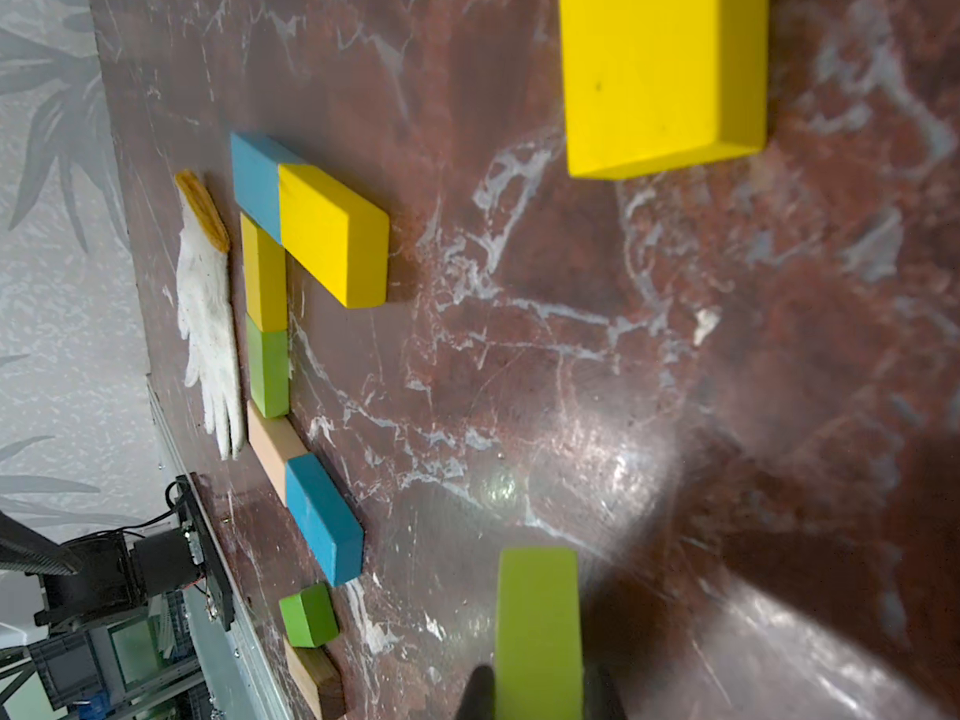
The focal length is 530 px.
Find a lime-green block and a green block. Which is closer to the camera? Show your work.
Lime-green block: at (266, 345), depth: about 27.2 cm
Green block: at (540, 663), depth: about 9.0 cm
Compare the depths: 9.0 < 27.2
Closer to the camera: green block
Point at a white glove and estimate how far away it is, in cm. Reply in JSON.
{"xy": [203, 311], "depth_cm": 37.3}
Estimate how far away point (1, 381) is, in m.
0.70
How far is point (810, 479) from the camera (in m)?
0.09
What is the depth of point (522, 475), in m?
0.15
